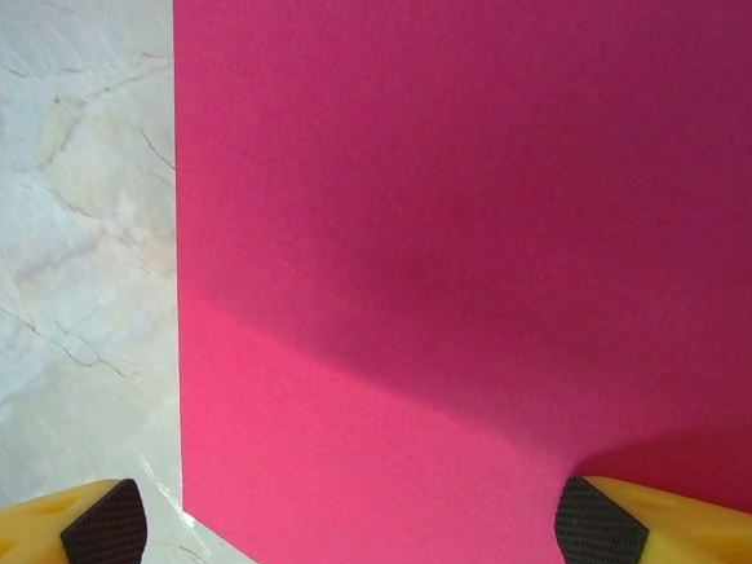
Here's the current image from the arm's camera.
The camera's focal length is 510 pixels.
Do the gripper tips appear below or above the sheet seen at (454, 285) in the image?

below

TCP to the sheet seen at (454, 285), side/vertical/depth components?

1.8 cm to the right, 3.6 cm up, 1.7 cm forward

